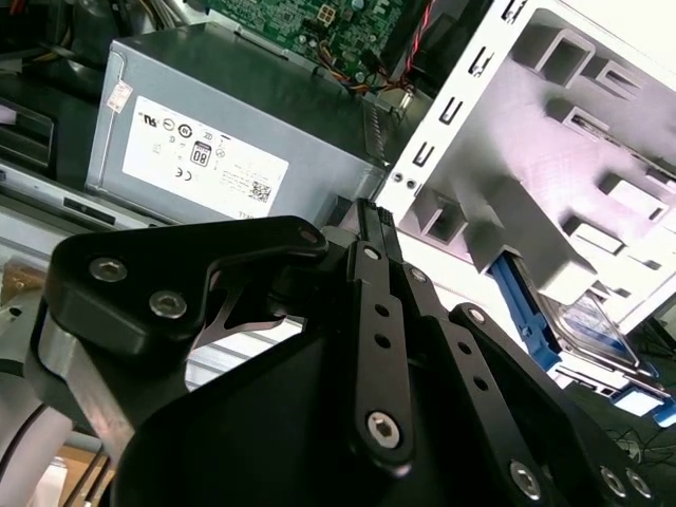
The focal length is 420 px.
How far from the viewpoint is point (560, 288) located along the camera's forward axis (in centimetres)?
26.0

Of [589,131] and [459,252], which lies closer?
[589,131]

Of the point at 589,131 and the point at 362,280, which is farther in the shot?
the point at 589,131

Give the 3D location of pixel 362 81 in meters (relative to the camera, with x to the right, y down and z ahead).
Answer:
(0.019, -0.129, 0.316)

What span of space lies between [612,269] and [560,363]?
0.215 meters

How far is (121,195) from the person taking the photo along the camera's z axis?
22.1 centimetres

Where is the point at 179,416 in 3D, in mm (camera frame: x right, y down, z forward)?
(-23, 24, 60)

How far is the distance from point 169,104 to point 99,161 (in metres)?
0.051

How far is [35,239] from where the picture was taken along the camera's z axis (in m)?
0.429

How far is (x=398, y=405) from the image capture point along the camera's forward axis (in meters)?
0.069

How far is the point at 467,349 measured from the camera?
96mm

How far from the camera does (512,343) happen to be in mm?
110

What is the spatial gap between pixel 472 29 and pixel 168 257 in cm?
15.2

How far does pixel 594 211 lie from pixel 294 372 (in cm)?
39.5

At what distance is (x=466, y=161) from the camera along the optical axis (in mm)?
364

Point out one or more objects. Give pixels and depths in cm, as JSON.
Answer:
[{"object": "disk", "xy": [592, 322], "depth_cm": 32.8}]

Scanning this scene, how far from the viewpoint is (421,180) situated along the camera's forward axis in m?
0.195

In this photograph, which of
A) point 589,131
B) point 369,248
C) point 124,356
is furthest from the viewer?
point 589,131
